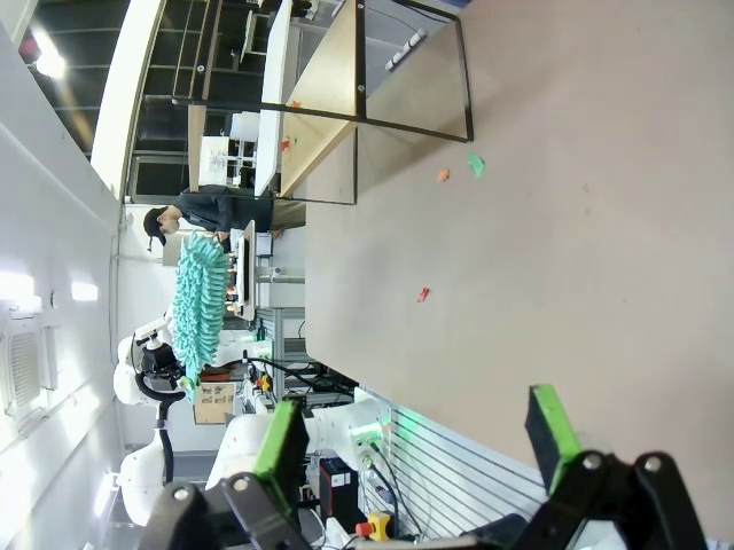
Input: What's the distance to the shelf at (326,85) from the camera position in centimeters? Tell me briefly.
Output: Maybe 52.7 cm.
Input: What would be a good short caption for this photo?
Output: Robot workspace with scraps on a tabletop
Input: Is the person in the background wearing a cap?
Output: Yes, the person has a dark cap on.
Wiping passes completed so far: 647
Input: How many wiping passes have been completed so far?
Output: 647 passes
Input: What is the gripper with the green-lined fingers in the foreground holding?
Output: Nothing, it's open and empty
